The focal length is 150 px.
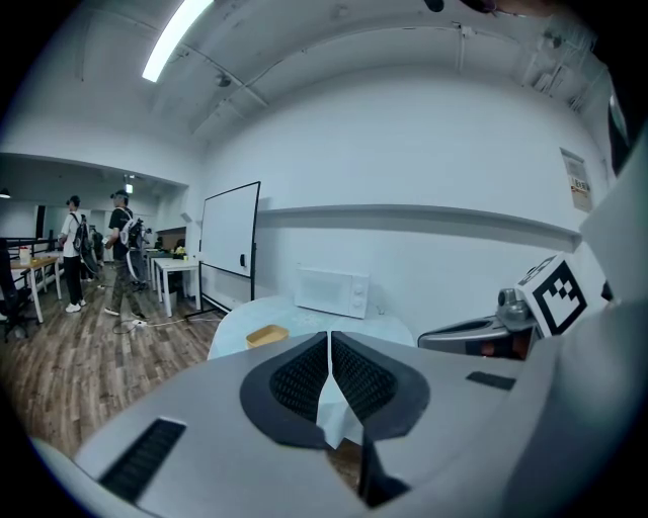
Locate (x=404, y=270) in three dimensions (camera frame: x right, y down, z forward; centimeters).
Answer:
(57.2, 9.0, 103.8)

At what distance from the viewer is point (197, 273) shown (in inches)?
74.64

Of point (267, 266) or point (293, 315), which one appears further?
point (267, 266)

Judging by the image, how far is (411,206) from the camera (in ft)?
3.015

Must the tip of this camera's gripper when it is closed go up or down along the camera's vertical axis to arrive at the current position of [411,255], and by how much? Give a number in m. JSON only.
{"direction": "up", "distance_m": 0.073}

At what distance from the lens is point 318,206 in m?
1.200

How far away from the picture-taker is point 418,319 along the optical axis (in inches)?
38.82

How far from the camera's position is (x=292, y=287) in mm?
1455

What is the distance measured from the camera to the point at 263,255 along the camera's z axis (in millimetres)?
1619

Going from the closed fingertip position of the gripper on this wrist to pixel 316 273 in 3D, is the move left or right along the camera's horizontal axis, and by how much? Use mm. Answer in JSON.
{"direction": "left", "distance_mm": 63}

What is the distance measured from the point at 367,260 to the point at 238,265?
1.183m

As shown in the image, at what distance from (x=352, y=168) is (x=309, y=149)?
0.499 metres

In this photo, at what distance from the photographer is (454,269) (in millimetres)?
885

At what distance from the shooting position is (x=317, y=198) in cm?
117.6

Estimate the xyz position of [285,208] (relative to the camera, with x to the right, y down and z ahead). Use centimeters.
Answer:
(-36.9, -44.9, 132.7)

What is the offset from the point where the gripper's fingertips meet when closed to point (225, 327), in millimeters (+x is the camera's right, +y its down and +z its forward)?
(-478, 271, 496)

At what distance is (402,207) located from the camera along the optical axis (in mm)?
966

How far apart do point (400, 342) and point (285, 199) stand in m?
1.362

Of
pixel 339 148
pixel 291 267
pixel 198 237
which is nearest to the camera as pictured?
pixel 339 148

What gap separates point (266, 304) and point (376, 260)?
84.5cm

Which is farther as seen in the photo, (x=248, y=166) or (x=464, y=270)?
(x=248, y=166)

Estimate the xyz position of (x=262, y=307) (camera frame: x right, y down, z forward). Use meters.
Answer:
(-0.398, 0.310, 0.903)

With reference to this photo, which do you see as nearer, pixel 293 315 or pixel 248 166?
pixel 293 315

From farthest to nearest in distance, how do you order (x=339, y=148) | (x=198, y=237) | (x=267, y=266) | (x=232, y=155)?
(x=198, y=237), (x=232, y=155), (x=267, y=266), (x=339, y=148)

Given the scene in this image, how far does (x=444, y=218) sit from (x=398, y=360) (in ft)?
3.998

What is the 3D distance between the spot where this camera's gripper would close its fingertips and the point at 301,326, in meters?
0.687

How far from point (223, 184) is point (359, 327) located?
95.33 inches
